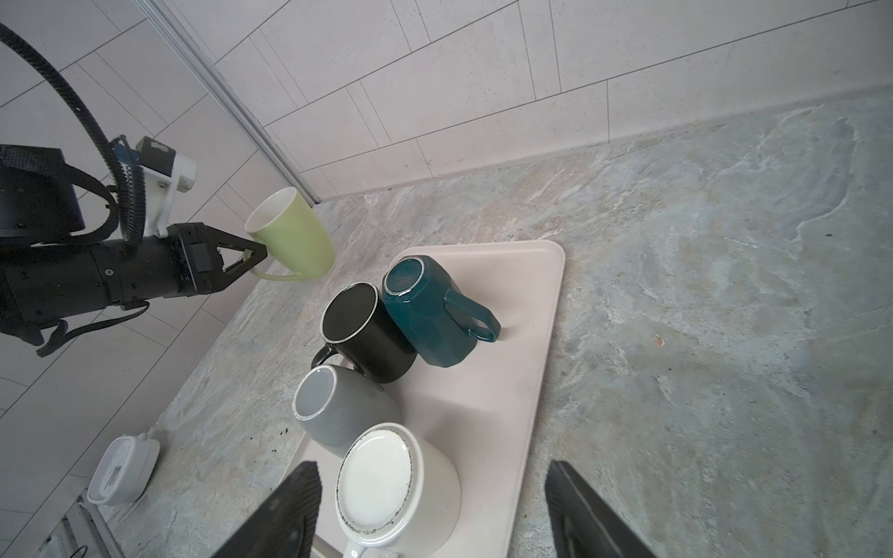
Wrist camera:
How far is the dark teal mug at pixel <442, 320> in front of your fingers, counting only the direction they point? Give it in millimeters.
220 millimeters along the approach axis.
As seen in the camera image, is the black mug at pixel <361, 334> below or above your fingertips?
In the camera image, the black mug at pixel <361, 334> is above the fingertips.
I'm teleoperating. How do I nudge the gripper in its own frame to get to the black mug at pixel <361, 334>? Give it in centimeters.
In the gripper's own frame, the offset from the fingertips to the black mug at pixel <361, 334> is 7.9 centimeters to the left, 9.7 centimeters down and 22.1 centimeters forward.
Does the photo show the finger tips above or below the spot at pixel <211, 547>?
The finger tips appear above the spot at pixel <211, 547> in the photo.
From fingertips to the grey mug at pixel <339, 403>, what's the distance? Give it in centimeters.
22.1 centimeters in a straight line.
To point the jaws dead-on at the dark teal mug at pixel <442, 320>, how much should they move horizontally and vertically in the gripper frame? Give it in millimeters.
The gripper should go 7 millimeters to the right and 80 millimeters down.
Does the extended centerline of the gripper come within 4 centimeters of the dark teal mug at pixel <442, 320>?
nope
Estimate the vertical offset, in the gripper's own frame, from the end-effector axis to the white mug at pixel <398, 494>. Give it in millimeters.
For the arm to point straight at the white mug at pixel <398, 494>, its up/down shift in the gripper's frame is 140 millimeters down.
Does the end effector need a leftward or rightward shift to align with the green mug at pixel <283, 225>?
The green mug at pixel <283, 225>? left.
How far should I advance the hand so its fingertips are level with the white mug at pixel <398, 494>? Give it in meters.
Estimated 0.084 meters.
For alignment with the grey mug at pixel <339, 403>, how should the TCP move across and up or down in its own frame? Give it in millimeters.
The alignment correction needed for the grey mug at pixel <339, 403> in the gripper's frame is 89 millimeters to the left and 128 millimeters down.
